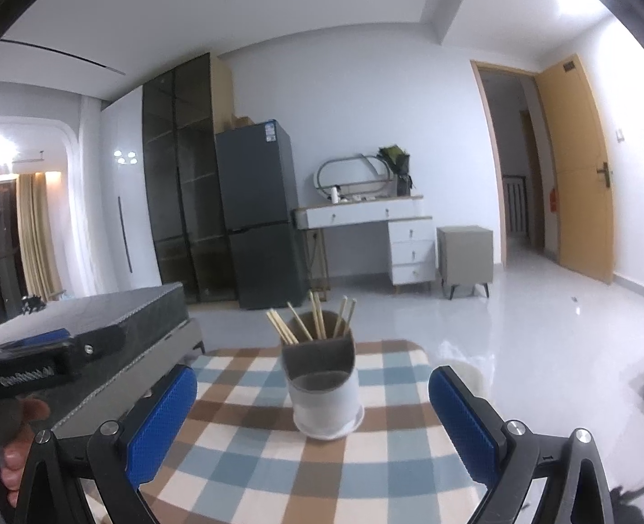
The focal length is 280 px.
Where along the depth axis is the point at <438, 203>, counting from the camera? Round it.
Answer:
Roughly 2.27 m from the viewpoint.
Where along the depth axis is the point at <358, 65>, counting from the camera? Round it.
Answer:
Roughly 2.12 m from the viewpoint.
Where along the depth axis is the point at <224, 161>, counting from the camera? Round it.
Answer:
Roughly 1.91 m from the viewpoint.
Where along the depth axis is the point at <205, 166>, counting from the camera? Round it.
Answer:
Roughly 2.05 m from the viewpoint.
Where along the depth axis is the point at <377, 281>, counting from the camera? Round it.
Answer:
Roughly 2.45 m from the viewpoint.
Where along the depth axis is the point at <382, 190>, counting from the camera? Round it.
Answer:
Roughly 2.31 m from the viewpoint.
